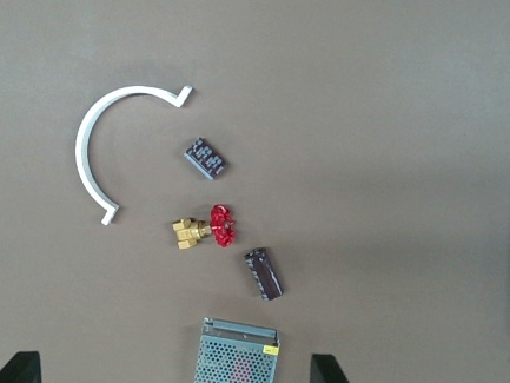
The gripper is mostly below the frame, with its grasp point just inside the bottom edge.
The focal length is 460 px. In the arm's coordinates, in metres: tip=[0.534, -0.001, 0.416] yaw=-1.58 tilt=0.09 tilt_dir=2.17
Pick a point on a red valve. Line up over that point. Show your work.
Red valve: at (222, 225)
Where the gripper would land: (219, 213)
Gap right in the image ≈ 0.003 m
Gap up in the image ≈ -0.014 m
Image right, in the arm's axes = (cos(yaw), sin(yaw)) = (cos(-1.58), sin(-1.58)) = (-0.009, -1.000)
Image up, in the arm's axes = (-sin(yaw), cos(yaw)) = (1.000, -0.009)
Move = gap right · image right + gap up · image up = 0.003 · (-0.009, -1.000) + (-0.014) · (1.000, -0.009) = (-0.014, -0.003) m
Target = tip + move = (0.534, -0.001) + (-0.014, -0.003) = (0.520, -0.004) m
Distance to move = √((-0.014)² + (-0.003)²) = 0.014 m
Lined up before moving (within 0.02 m)? 0.014 < 0.02, so yes
